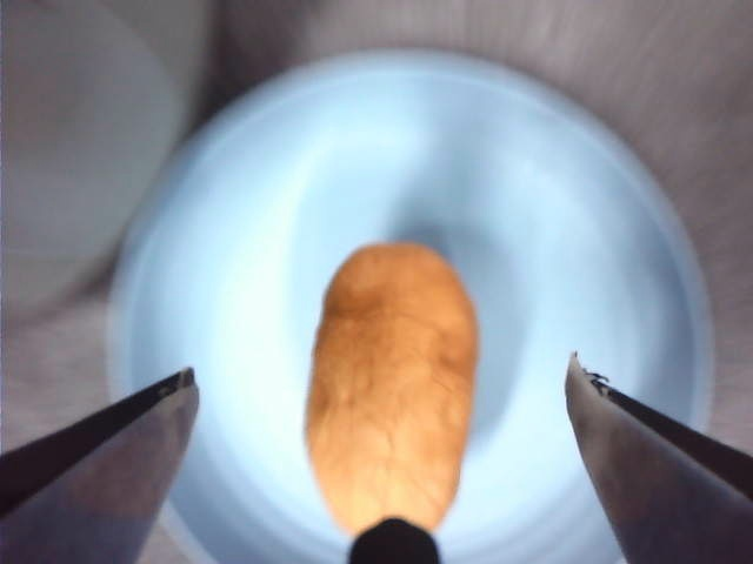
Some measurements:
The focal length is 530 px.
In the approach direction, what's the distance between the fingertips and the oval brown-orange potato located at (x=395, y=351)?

Close to 1.8 centimetres.

